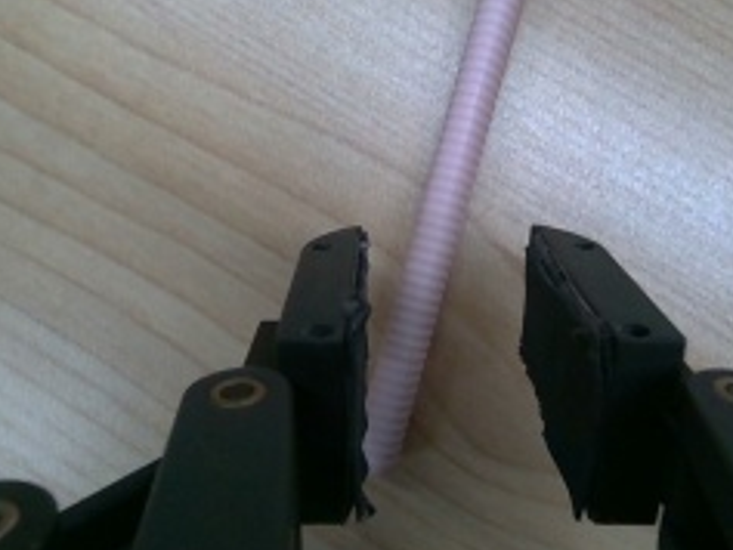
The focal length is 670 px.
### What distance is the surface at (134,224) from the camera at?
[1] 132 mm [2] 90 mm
[1] 132 mm

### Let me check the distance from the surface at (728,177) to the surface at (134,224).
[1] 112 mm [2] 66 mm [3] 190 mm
[1] 112 mm

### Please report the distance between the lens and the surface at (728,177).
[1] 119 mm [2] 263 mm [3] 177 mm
[1] 119 mm

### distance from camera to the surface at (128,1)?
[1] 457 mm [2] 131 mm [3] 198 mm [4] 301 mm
[2] 131 mm

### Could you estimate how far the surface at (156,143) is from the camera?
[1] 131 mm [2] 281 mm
[1] 131 mm

